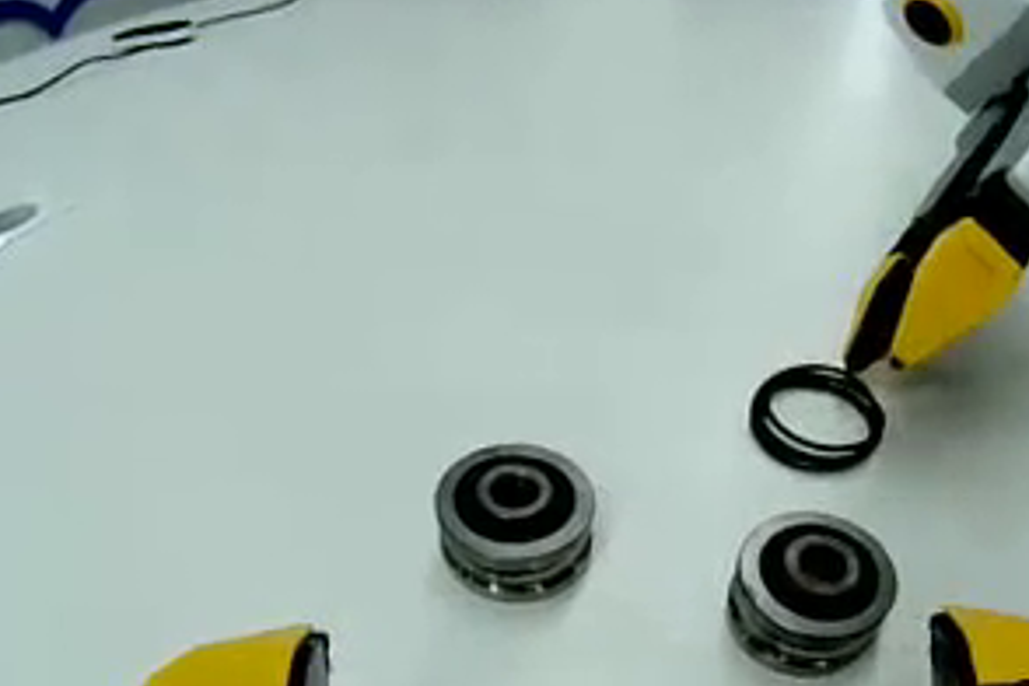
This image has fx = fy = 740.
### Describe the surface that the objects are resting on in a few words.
A smooth, pale, plain surface

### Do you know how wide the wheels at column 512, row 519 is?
3.9 cm

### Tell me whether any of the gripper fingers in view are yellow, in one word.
Yes

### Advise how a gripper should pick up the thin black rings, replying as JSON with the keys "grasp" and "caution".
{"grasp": "Pinch the rim with the fingertips, one on the inside and one on the outside, then lift straight up", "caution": "Grip lightly and keep the fingertips close to the surface, as the rings are thin and could slip or separate"}

